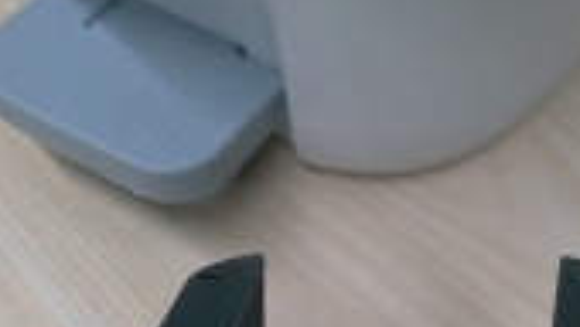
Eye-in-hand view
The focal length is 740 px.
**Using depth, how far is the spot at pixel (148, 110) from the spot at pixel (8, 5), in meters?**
0.094 m

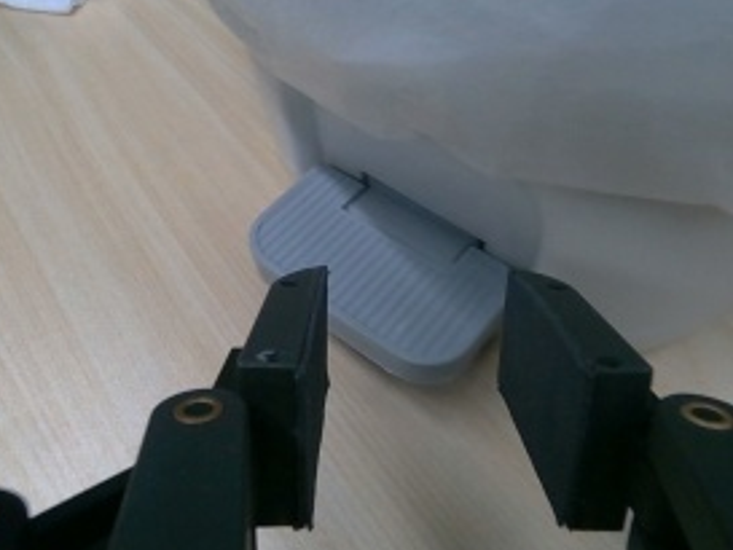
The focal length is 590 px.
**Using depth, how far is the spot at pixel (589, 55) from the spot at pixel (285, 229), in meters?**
0.099 m

